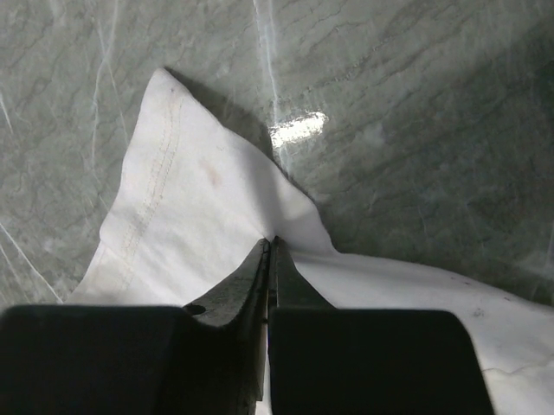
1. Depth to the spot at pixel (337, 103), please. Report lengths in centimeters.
12.2 cm
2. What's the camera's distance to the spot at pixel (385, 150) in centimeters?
12.3 cm
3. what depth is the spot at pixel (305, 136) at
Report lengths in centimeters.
13.0 cm
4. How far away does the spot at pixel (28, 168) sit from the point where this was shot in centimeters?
18.4 cm
